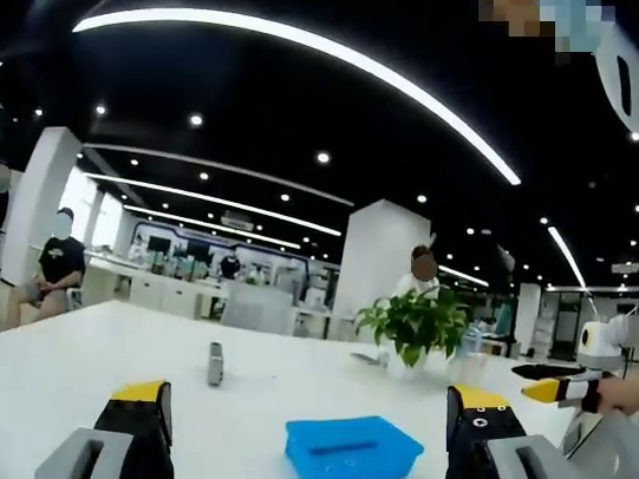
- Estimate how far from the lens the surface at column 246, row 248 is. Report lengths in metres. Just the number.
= 5.14
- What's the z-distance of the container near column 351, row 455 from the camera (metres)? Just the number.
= 0.26
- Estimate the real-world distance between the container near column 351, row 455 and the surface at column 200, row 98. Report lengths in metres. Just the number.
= 3.05
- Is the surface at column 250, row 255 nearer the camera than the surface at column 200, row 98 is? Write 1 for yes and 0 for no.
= 0
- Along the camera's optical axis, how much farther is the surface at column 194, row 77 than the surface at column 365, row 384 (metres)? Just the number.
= 1.27
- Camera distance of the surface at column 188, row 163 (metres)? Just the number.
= 3.64
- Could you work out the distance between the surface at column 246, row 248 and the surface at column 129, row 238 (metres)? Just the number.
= 3.05
